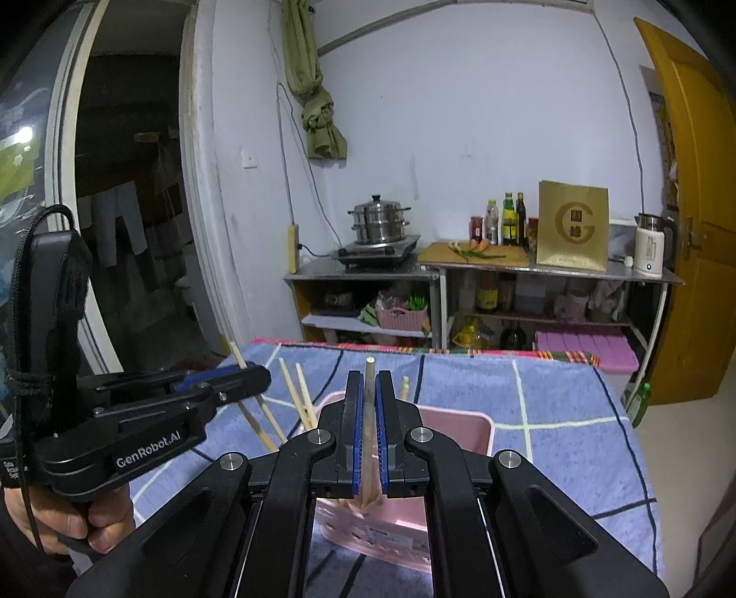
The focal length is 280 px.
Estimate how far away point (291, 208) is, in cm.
132.7
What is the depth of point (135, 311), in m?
2.534
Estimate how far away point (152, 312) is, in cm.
275.1
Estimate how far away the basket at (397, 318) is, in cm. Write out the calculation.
Actual span ≈ 22.1 cm
Edges: (378, 319), (427, 319)
Apparent span = 427 − 378 = 49 px
Distance = focal length × actual span / apparent span = 280 × 22.1 / 49 = 126.3 cm
